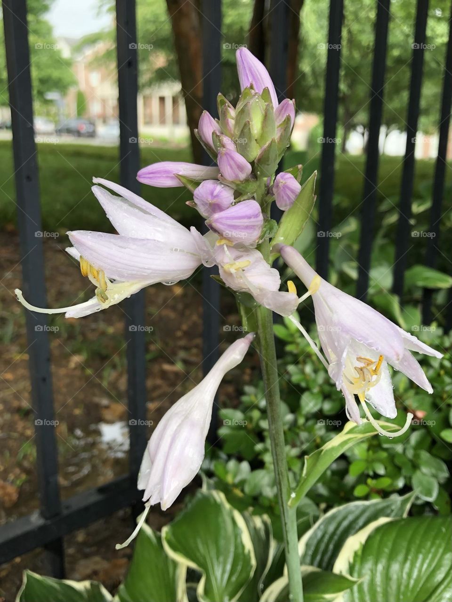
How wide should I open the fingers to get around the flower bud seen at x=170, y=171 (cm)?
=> Around 0.7 cm, I'd say.
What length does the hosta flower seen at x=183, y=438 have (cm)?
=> 6.3 cm.
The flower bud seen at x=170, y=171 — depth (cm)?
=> The depth is 21.9 cm.
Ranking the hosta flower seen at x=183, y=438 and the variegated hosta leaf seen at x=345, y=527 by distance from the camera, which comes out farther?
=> That's the variegated hosta leaf.
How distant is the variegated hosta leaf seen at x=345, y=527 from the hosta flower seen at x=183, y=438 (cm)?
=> They're about 14.3 cm apart.
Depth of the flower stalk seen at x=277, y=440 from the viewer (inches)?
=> 9.3 in from the camera.
